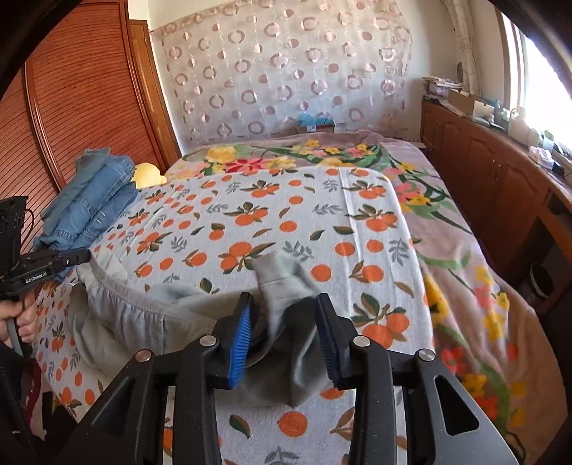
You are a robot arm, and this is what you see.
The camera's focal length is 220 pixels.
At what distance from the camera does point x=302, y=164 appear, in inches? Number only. 41.2
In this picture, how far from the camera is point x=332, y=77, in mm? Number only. 1475
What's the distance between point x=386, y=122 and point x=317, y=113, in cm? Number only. 65.1
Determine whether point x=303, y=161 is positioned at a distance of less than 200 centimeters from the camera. Yes
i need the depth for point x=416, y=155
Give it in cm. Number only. 101.1
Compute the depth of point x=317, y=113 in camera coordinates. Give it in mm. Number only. 1745
